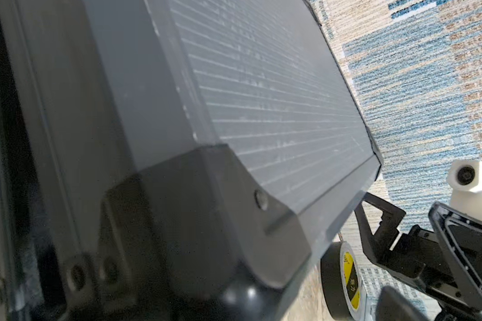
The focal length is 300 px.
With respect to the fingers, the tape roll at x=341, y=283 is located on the right.
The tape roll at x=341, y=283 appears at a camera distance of 17.1 inches.
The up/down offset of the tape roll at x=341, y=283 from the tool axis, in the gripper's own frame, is 11.6 inches down.
